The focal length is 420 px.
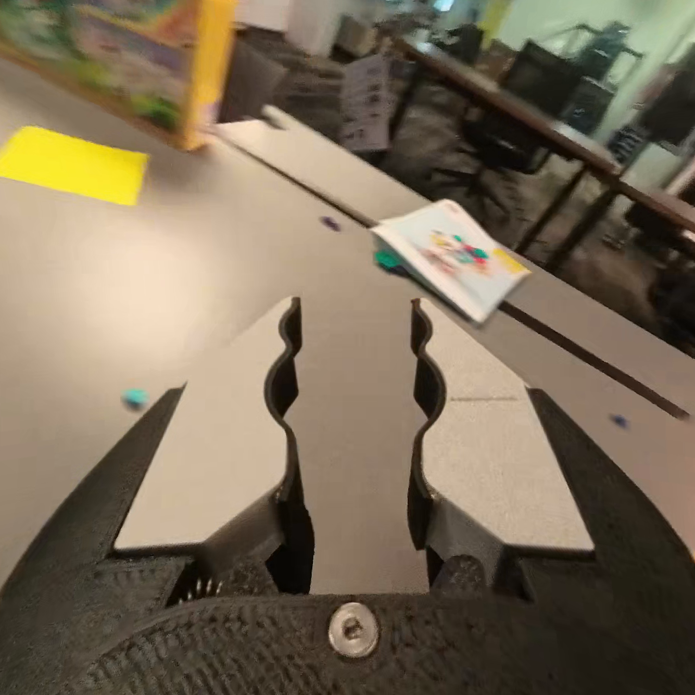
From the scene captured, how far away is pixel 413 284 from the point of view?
0.37 metres

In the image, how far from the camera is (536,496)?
0.229 ft

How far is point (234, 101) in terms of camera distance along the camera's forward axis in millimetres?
503

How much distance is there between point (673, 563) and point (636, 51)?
6.53 meters

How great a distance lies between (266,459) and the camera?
78mm

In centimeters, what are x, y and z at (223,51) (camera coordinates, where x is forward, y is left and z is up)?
(35.6, 10.5, 25.3)

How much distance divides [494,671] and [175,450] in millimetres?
62

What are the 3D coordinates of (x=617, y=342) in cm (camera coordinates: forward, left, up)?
(45.4, -29.9, 0.6)

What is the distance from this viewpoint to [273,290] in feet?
0.94

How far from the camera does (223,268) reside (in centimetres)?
28.1

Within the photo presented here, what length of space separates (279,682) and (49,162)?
1.158 ft

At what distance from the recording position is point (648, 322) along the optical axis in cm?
273.4

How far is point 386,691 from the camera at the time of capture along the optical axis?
46 millimetres

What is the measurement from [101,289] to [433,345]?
199 mm

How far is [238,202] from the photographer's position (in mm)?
351

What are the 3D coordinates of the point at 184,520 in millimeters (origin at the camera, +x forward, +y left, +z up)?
(68, 26, -27)
